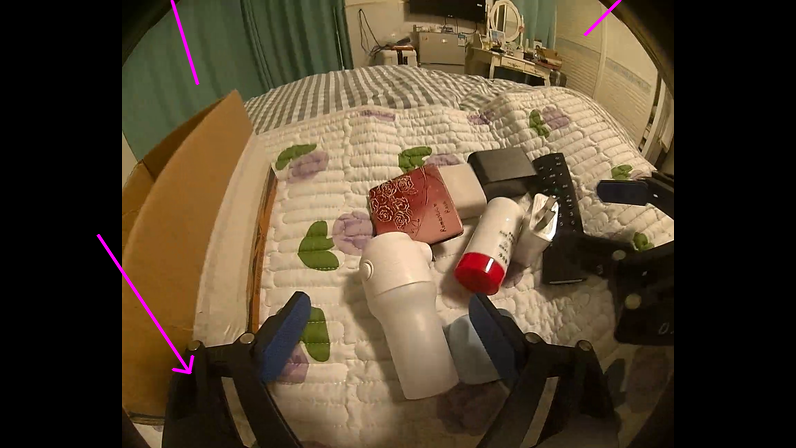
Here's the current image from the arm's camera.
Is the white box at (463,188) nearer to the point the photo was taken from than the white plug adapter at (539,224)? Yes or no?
No.
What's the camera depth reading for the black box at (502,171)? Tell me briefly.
The depth of the black box at (502,171) is 168 millimeters.
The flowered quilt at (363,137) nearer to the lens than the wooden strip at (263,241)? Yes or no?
No.
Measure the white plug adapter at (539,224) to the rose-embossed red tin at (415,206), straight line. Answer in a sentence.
The white plug adapter at (539,224) and the rose-embossed red tin at (415,206) are 98 millimeters apart.
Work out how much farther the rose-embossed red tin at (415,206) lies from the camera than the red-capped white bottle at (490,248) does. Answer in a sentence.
The offset in depth of the rose-embossed red tin at (415,206) relative to the red-capped white bottle at (490,248) is 35 millimeters.
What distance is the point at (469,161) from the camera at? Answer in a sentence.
The point at (469,161) lies at roughly 186 millimeters from the camera.
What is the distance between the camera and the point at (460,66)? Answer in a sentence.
From the viewpoint of this photo, the point at (460,66) is 1305 millimeters away.
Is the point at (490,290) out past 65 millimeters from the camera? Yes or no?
Yes.
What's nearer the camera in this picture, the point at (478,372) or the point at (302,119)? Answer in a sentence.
Between the point at (302,119) and the point at (478,372), the nearer to the camera turns out to be the point at (478,372).
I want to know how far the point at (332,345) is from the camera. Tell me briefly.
The point at (332,345) is at a depth of 123 millimeters.
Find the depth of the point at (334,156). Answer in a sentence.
Relative to the camera, the point at (334,156) sits at a depth of 208 millimeters.
